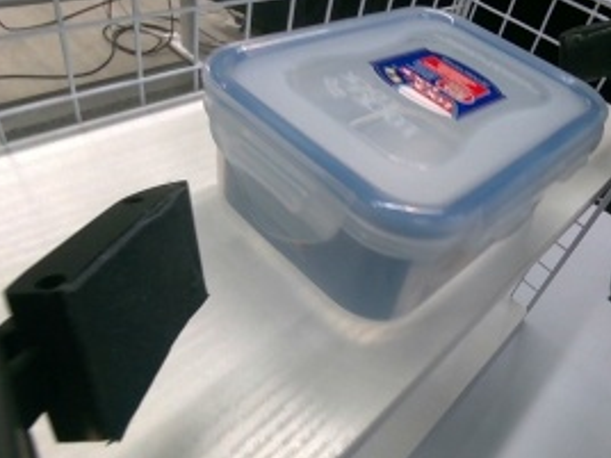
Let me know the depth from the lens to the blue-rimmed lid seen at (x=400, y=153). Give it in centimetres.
I'd estimate 12.9 centimetres.
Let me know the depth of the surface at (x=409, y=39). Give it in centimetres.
I'd estimate 18.0 centimetres.
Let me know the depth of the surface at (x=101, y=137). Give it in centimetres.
I'd estimate 19.6 centimetres.
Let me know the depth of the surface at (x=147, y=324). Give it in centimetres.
I'd estimate 8.6 centimetres.
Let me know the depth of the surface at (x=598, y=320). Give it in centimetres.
I'd estimate 42.0 centimetres.
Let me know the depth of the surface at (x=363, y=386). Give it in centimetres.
I'd estimate 13.4 centimetres.
